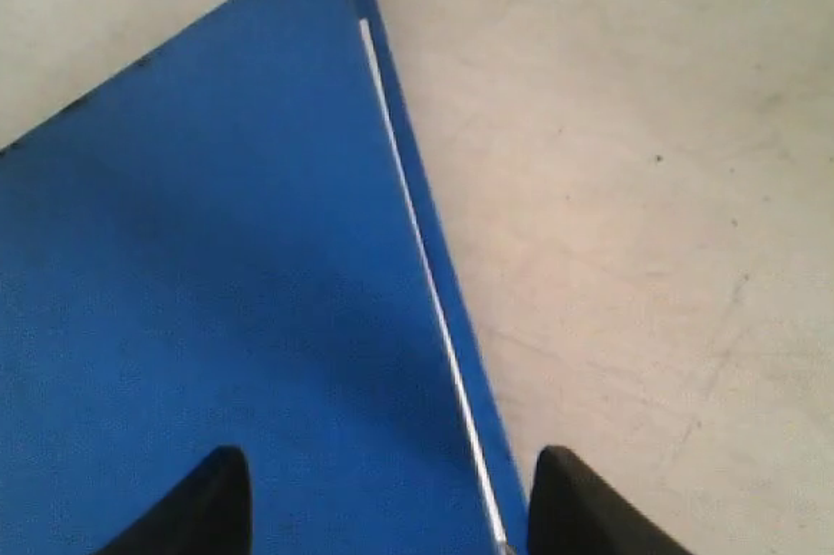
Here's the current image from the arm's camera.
### Determine if the end effector, advanced 30 mm along its pointing direction, would still be short of the blue binder. Answer in JSON.
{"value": true}

### what's the side-to-side gap from the fingers to the blue binder
[mm] A rough figure will do. Answer in JSON. Positive means right.
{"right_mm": -52}

### Looking at the wrist camera feed, what's the up/down separation between the blue binder and the gripper's pointing line (mm)? A rough figure will do. Answer in JSON. Positive means up.
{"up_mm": 18}

